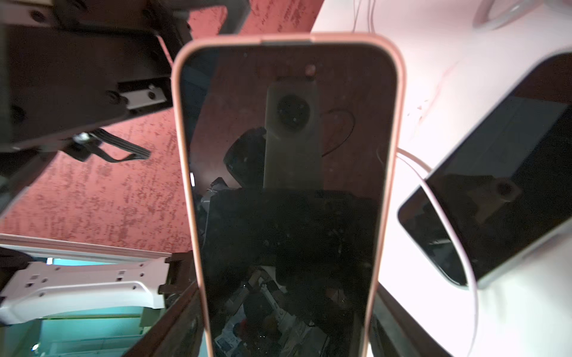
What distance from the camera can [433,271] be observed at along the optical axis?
0.521 ft

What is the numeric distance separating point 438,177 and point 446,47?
130mm

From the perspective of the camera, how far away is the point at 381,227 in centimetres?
7.7

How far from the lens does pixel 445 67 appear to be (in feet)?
0.64

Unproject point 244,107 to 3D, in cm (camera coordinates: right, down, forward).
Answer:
(-1.2, -2.0, 6.4)

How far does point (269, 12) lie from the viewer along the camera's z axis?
50.9 cm

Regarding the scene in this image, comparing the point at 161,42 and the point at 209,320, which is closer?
the point at 209,320

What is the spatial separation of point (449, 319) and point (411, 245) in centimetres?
5.1

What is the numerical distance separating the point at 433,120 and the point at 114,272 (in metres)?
0.47

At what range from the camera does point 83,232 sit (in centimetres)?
58.3

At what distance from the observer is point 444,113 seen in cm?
18.4

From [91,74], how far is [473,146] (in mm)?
255

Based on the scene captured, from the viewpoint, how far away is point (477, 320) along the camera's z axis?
130 mm

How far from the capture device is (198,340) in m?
0.09

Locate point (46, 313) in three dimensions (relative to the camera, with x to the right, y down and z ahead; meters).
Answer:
(-0.326, 0.180, 0.277)

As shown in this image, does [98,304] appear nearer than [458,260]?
No

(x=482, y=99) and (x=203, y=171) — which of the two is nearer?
(x=203, y=171)
